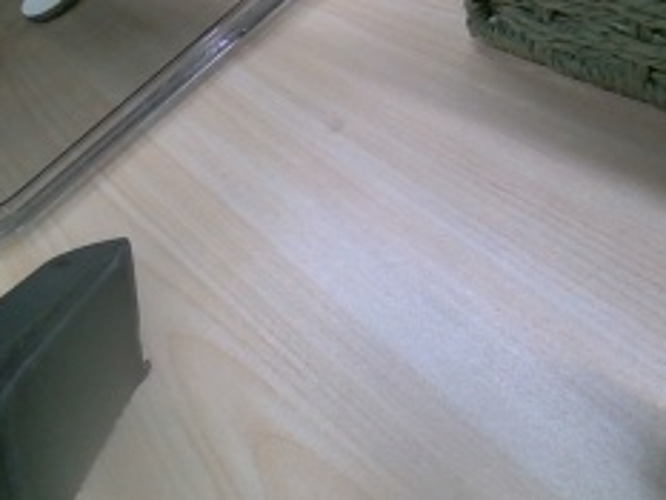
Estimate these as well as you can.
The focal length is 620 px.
[INFO] depth of the spot at (433, 178): 17.3 cm
[INFO] depth of the spot at (507, 201): 16.0 cm
[INFO] depth of the spot at (544, 21): 16.6 cm
[INFO] depth of the spot at (558, 298): 14.0 cm
[INFO] depth of the spot at (461, 215): 16.2 cm
[INFO] depth of the spot at (653, 184): 14.7 cm
